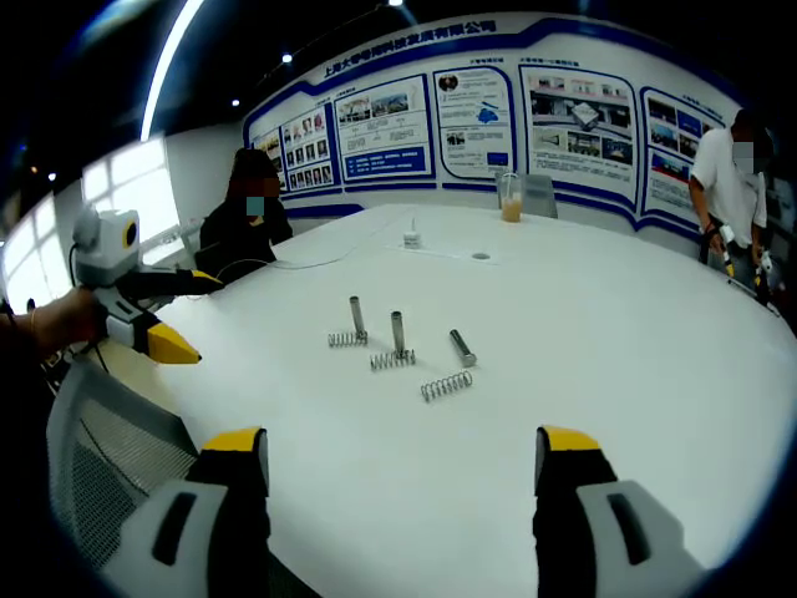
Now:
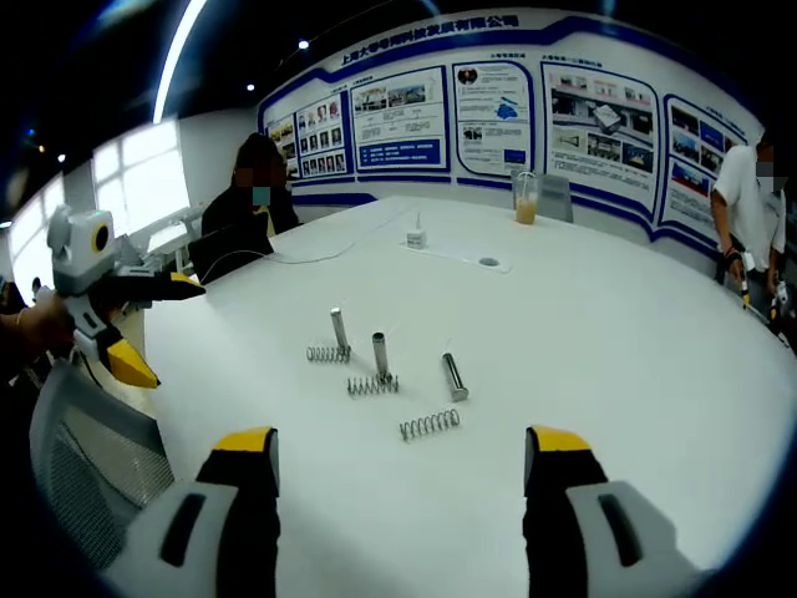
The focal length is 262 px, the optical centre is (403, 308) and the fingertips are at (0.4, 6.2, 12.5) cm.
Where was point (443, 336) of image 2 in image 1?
[448, 318]
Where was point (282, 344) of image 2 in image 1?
[299, 338]
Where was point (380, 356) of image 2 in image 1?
[397, 333]
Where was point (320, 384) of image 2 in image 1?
[341, 365]
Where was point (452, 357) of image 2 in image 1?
[458, 333]
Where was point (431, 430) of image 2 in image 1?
[448, 390]
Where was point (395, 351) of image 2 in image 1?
[409, 332]
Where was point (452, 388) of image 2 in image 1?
[461, 356]
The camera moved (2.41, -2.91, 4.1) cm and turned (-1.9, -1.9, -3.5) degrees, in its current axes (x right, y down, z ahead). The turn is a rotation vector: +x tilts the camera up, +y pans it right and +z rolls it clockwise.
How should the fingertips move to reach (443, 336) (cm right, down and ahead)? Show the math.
Same point in image 1: (448, 318)
Lens distortion: small
Without the rotation = (448, 318) rotated by (1.9, 1.9, 3.5) degrees = (457, 312)
Shift in y = 312 − 336 = -24 px
Pixels from centre = 312 − 308 = 4 px
Depth = (focal length × move down − pixels from centre × move ahead) / shift = (262 × (-2.91) − 4 × 4.1) / (-24) = (-762.42 − 16.4) / (-24) = -778.82 / (-24) = 32.5 cm
Right of the camera ≈ 5.1 cm
Down from the camera ≈ 3.6 cm
Offset = (right, down, depth) − fingertips = (5.1, 3.6, 32.5) − (0.4, 6.2, 12.5) = (4.7, -2.6, 20.0) cm
Between the fingers? no
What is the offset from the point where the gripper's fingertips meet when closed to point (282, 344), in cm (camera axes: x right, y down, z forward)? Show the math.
Same point in image 1: (299, 338)
Lens distortion: too large to triangulate
Estimated depth ≈ 32.1 cm
Right of the camera ≈ -16.2 cm
Down from the camera ≈ 4.8 cm
Offset = (right, down, depth) − fingertips = (-16.2, 4.8, 32.1) − (0.4, 6.2, 12.5) = (-16.6, -1.4, 19.6) cm
Between the fingers? no
